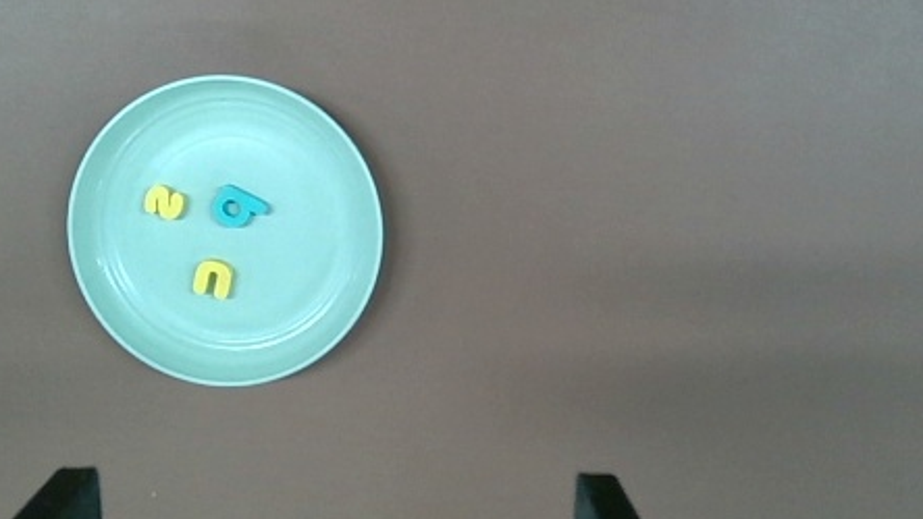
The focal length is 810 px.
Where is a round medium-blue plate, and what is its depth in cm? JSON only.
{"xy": [196, 138], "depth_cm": 51.7}
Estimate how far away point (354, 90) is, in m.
0.521
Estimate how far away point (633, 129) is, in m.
0.522
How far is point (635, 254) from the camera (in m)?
0.532
